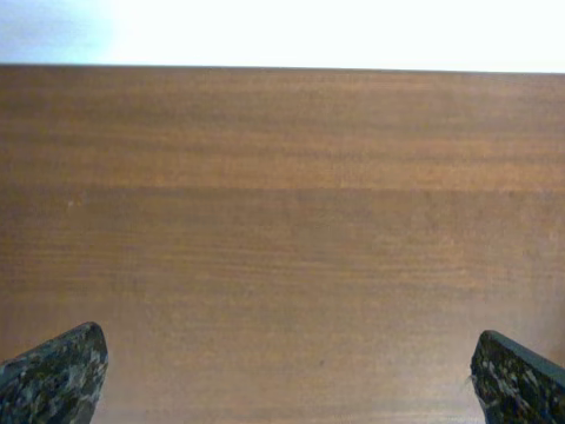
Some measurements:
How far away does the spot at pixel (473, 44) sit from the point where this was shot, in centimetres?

I'd estimate 40.4 centimetres.

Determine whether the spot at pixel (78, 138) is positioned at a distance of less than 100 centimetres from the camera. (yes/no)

yes

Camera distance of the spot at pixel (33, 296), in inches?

Approximately 16.5 inches.

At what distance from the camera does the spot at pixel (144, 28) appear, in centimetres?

Approximately 40.2 centimetres.

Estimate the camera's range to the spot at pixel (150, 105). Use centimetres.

Roughly 45.8 centimetres.

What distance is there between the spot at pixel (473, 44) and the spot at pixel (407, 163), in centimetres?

~14.4 centimetres

